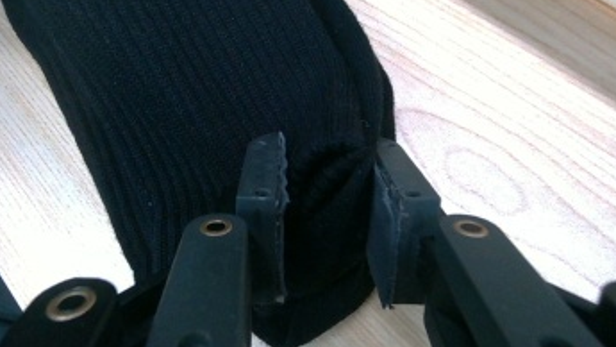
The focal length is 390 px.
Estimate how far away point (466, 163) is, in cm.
11.4
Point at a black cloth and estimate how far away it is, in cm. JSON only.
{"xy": [195, 42], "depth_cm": 10.0}
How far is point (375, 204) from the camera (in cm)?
8.6
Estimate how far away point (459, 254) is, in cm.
6.1
